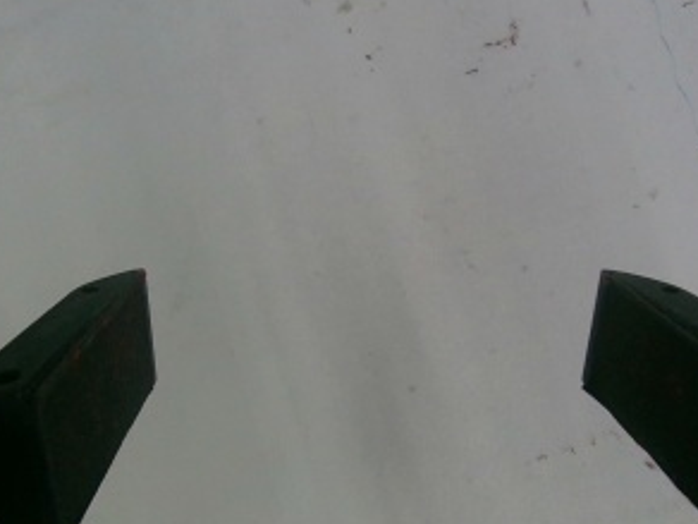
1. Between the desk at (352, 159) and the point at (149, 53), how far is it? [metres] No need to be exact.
0.09 m
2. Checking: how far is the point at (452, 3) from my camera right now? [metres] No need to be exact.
0.21 m
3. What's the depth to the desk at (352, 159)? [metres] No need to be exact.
0.21 m
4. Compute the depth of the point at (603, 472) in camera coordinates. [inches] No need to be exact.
8 in
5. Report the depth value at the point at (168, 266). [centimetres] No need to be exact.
21 cm
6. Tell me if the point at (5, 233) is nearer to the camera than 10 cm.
no
